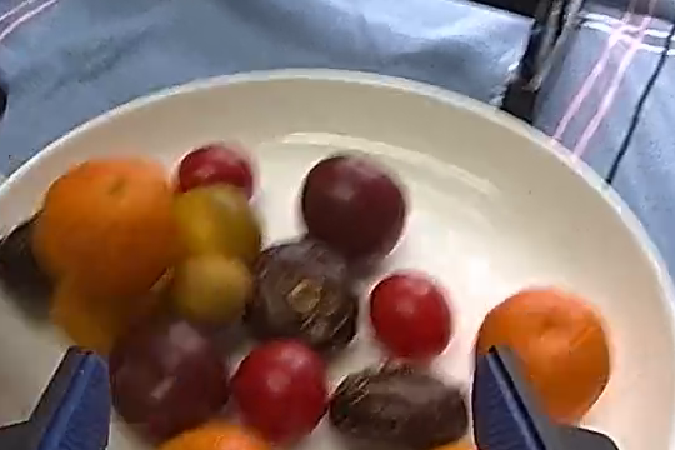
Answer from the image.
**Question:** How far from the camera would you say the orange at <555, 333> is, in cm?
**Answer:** The distance from the camera to the orange at <555, 333> is 22.0 centimetres.

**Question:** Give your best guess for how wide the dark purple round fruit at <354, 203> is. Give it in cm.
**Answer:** The real-world width of the dark purple round fruit at <354, 203> is close to 4.0 centimetres.

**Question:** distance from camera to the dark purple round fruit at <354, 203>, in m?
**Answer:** Along the camera's viewing axis, the dark purple round fruit at <354, 203> is 0.271 metres out.

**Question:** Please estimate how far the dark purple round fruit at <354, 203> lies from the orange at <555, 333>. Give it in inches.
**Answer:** The real-world distance between the dark purple round fruit at <354, 203> and the orange at <555, 333> is approximately 3.4 inches.

